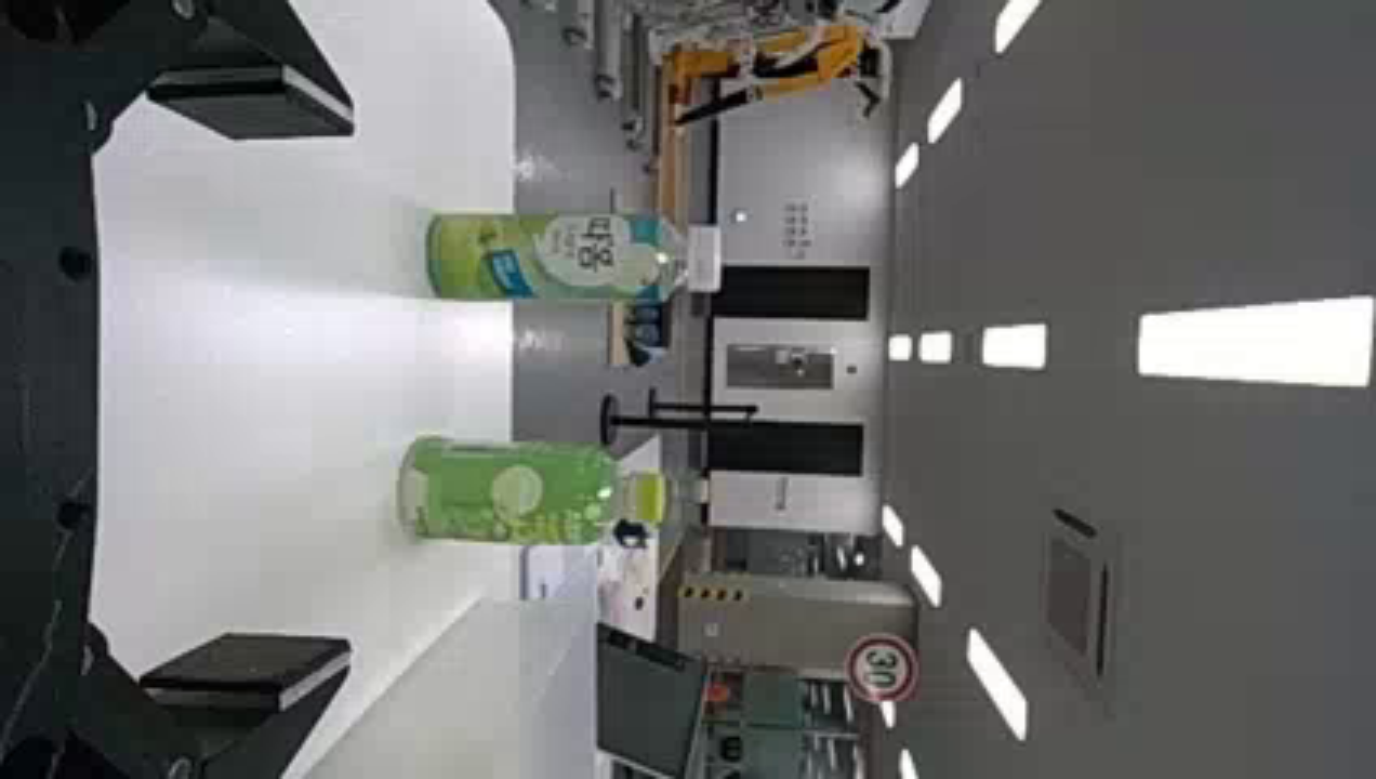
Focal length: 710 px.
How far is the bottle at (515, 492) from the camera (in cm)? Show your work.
True size: about 15.6 cm
Opposite edges: (400, 489), (666, 498)
Apparent size = sqrt((666 - 400)^2 + (498 - 489)^2) = 266 px
Distance = focal length * true size / apparent size = 710 * 15.6 / 266 = 41.6 cm
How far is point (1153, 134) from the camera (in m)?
3.25
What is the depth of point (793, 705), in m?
10.03
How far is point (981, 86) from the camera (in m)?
5.99
